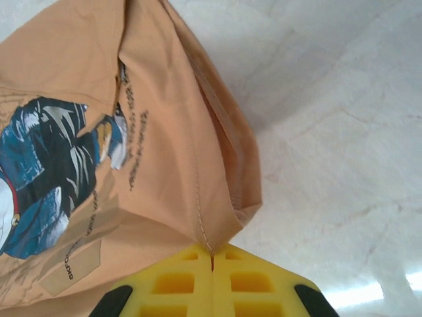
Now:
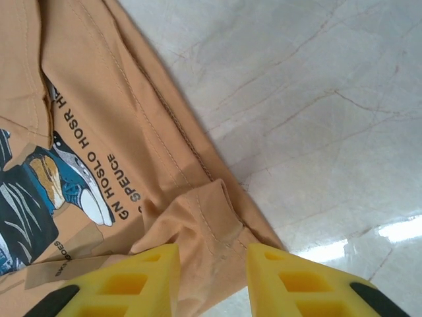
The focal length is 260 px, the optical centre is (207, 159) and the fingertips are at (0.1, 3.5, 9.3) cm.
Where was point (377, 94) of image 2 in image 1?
[371, 111]
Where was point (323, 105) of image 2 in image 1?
[333, 120]
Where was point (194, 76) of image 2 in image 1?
[240, 99]
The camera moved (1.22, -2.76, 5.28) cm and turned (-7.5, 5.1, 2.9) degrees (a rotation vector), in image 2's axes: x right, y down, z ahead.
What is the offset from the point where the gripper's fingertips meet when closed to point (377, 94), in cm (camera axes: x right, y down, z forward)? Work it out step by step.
Match in image 1: (371, 111)
Lens distortion: small
Corrected for the turn = (371, 111) rotated by (7.5, -5.1, -2.9) degrees = (342, 70)
Disparity in x = 342 - 377 = -35 px
Pixels from centre = 342 - 207 = 135 px
Depth = (focal length * move right - pixels from centre * move ahead) / disparity = (260 * 1.22 - 135 * 5.28) / (-35) = (317.2 - 712.8) / (-35) = -395.6 / (-35) = 11.3 cm
Right of the camera = (x - centre x) * depth / focal length = (377 - 207) * 11.3 / 260 = 7.4 cm
Down from the camera = (y - centre y) * depth / focal length = (94 - 159) * 11.3 / 260 = -2.8 cm
Offset = (right, down, depth) - fingertips = (7.4, -2.8, 11.3) - (0.1, 3.5, 9.3) = (7.3, -6.3, 2.0) cm
Would closing now pinch that exact spot? no
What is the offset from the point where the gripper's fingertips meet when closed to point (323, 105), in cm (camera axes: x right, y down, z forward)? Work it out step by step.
Match in image 1: (333, 120)
Lens distortion: small
Corrected for the turn = (333, 120) rotated by (7.5, -5.1, -2.9) degrees = (306, 81)
Disparity in y = 81 - 105 = -24 px
Pixels from centre = 81 - 159 = -78 px
Depth = (focal length * move down - pixels from centre * move ahead) / disparity = (260 * (-2.76) - (-78) * 5.28) / (-24) = (-717.6 - (-411.84)) / (-24) = -305.76 / (-24) = 12.7 cm
Right of the camera = (x - centre x) * depth / focal length = (323 - 207) * 12.7 / 260 = 5.7 cm
Down from the camera = (y - centre y) * depth / focal length = (105 - 159) * 12.7 / 260 = -2.6 cm
Offset = (right, down, depth) - fingertips = (5.7, -2.6, 12.7) - (0.1, 3.5, 9.3) = (5.6, -6.1, 3.4) cm
Would closing now pinch that exact spot? no
